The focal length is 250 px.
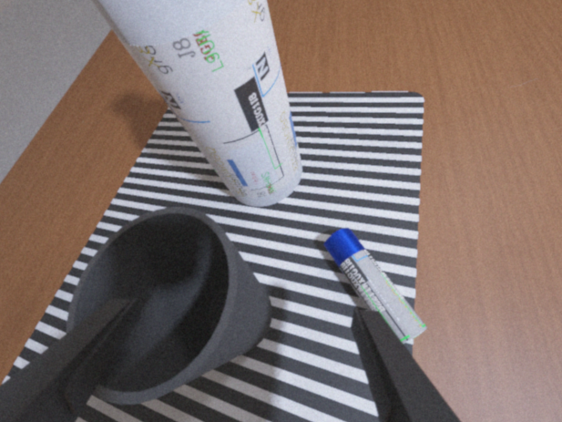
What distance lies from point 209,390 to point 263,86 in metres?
0.180

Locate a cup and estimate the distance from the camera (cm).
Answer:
(172,302), 14.1 cm

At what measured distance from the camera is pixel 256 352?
0.158 metres

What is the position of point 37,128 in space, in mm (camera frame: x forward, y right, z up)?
(1726, -1713, 577)

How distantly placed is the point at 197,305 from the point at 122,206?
0.145 m

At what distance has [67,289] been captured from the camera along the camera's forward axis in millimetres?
210

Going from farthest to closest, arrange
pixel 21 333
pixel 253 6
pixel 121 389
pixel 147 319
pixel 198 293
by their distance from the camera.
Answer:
pixel 21 333, pixel 198 293, pixel 147 319, pixel 253 6, pixel 121 389

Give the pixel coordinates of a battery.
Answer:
(373, 284)

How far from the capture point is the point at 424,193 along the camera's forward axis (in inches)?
7.23

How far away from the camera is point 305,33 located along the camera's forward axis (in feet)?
1.021

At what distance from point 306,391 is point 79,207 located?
272 millimetres

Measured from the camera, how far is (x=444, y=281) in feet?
0.509

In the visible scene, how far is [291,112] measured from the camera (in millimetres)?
251

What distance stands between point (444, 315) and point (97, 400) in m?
0.230

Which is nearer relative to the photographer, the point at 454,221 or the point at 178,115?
the point at 178,115

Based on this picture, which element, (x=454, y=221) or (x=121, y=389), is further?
(x=454, y=221)

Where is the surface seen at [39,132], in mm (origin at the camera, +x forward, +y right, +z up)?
(339, -334, 108)

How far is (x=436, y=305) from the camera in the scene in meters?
0.150

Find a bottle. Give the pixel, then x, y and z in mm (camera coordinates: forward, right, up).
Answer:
(217, 82), at (110, -28, 57)

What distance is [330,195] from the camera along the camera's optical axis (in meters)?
0.199
